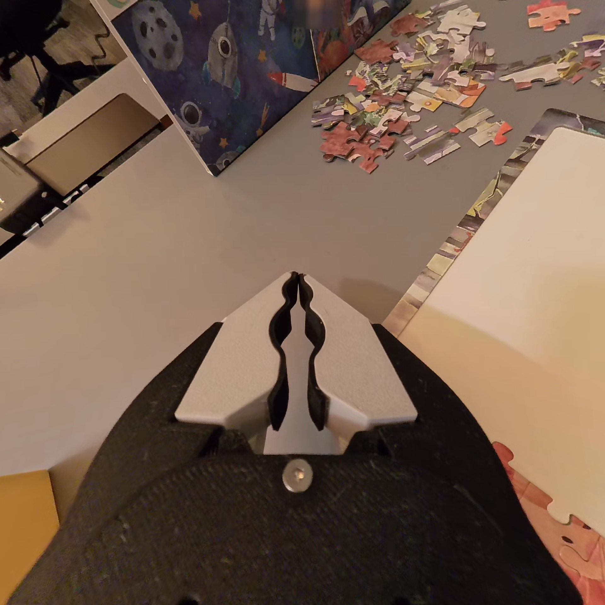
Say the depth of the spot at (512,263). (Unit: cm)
17.1 centimeters
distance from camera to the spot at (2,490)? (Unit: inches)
5.8 inches
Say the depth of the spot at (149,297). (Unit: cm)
21.3 centimeters
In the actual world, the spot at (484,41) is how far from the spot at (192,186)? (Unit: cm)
31.1 centimeters
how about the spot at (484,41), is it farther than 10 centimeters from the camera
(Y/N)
Y
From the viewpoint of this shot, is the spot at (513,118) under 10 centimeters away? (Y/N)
N
